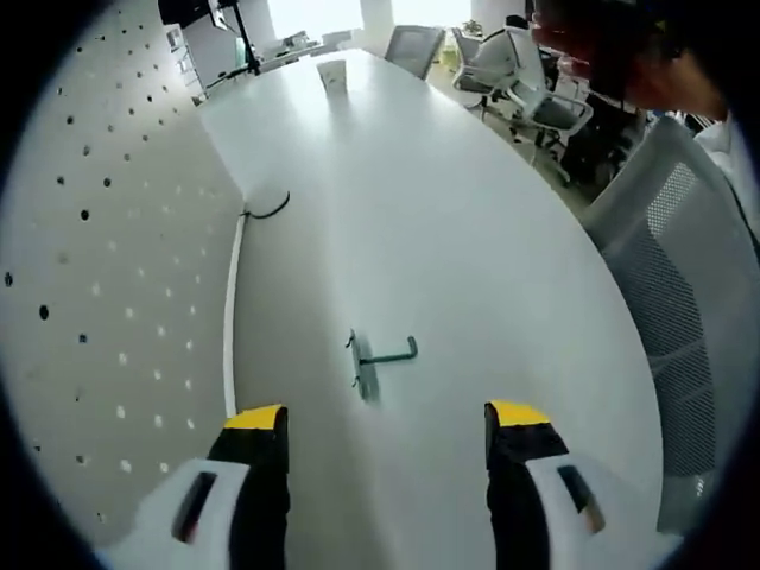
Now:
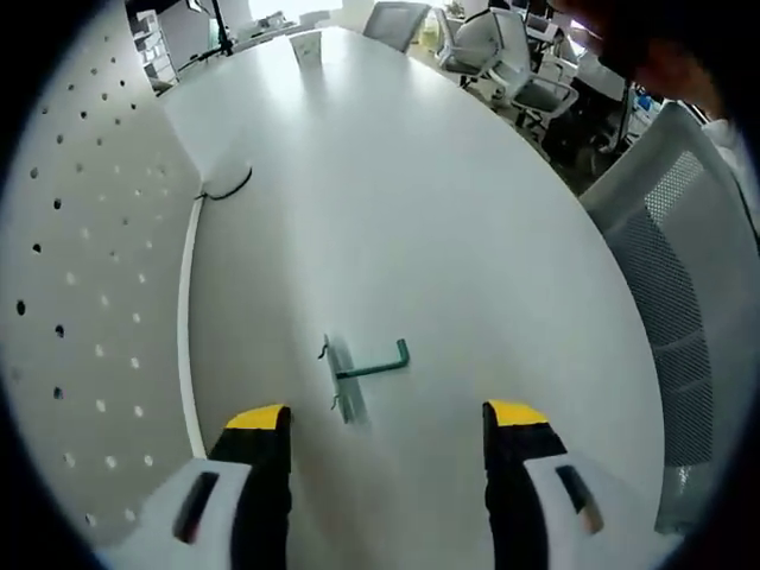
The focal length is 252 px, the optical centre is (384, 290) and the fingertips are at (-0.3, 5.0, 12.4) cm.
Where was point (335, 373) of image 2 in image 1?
[358, 359]
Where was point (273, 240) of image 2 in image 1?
[310, 254]
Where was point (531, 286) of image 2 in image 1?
[528, 296]
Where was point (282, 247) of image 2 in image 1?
[317, 260]
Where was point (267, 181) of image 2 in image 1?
[304, 202]
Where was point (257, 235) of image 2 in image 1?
[296, 250]
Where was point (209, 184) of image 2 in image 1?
[251, 204]
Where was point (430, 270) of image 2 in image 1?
[439, 280]
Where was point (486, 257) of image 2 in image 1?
[488, 270]
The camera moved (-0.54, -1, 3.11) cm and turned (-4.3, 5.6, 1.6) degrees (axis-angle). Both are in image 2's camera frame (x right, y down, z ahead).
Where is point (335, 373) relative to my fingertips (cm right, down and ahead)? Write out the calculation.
Match in image 1: (358, 359)
Lens distortion: small
Without the rotation = (358, 359) rotated by (4.3, -5.6, -1.6) degrees = (335, 341)
Disparity in y = 341 - 373 = -32 px
Pixels from centre = 341 - 290 = 51 px
Depth = (focal length × move down - pixels from centre × move ahead) / disparity = (252 × (-1) - 51 × 3.11) / (-32) = (-252 - 158.61) / (-32) = -410.61 / (-32) = 12.8 cm
Right of the camera ≈ -2.6 cm
Down from the camera ≈ 4.5 cm
From the fingertips = (right, down, depth) - fingertips = (-2.6, 4.5, 12.8) - (-0.3, 5.0, 12.4) = (-2.3, -0.5, 0.4) cm
Between the fingers? maybe
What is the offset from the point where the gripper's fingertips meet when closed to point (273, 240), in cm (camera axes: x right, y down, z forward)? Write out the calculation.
Match in image 1: (310, 254)
Lens distortion: small
Without the rotation = (310, 254) rotated by (4.3, -5.6, -1.6) degrees = (280, 235)
Disparity in x = 280 - 273 = 7 px, too small to triangulate
Depth ≈ 16.2 cm
Right of the camera ≈ -7.7 cm
Down from the camera ≈ -3.5 cm
From the fingertips = (right, down, depth) - fingertips = (-7.7, -3.5, 16.2) - (-0.3, 5.0, 12.4) = (-7.4, -8.5, 3.8) cm
Between the fingers? no
